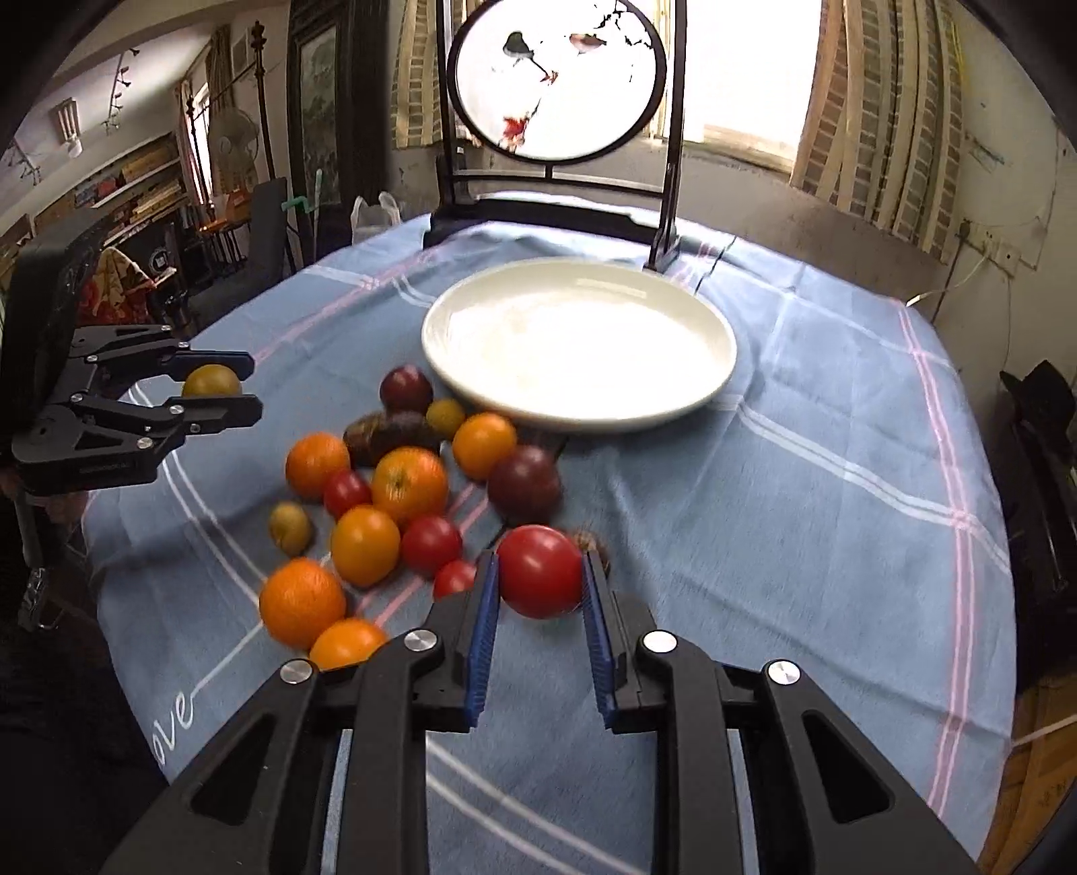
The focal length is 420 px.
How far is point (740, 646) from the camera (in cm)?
17.4
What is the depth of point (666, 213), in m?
0.434
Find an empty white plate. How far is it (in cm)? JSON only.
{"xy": [579, 344], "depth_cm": 34.5}
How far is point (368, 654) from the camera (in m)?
0.148
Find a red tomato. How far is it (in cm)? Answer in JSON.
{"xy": [539, 571], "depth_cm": 10.8}
